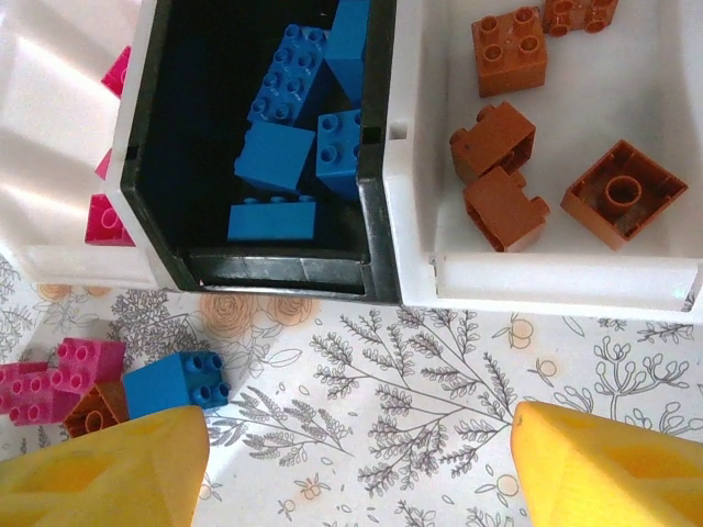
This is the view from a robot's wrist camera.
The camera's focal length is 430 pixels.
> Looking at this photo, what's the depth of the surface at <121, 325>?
I'd estimate 27.6 cm.
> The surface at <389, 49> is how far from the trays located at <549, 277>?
~10.5 cm
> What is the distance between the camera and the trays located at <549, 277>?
Close to 16.1 cm.
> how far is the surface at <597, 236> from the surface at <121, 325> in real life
I'd say 27.9 cm.
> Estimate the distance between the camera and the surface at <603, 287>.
The depth is 15.7 cm.
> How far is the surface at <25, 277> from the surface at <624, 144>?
Roughly 33.2 cm in a straight line.
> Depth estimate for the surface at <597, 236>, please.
It's about 19.3 cm away.
